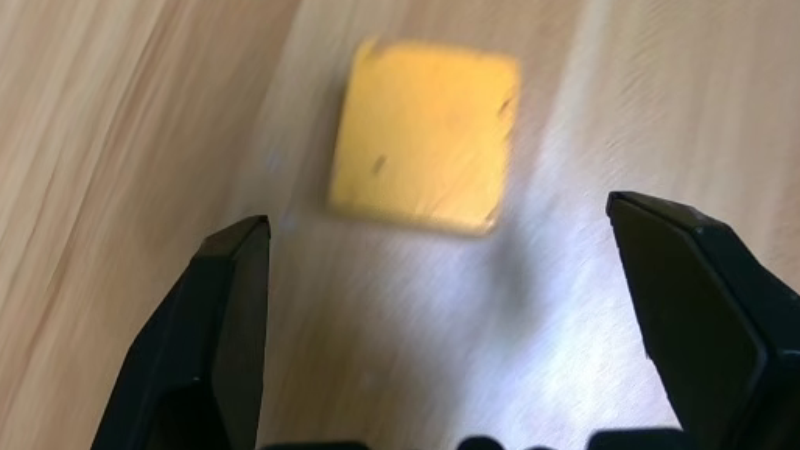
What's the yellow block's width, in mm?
39 millimeters
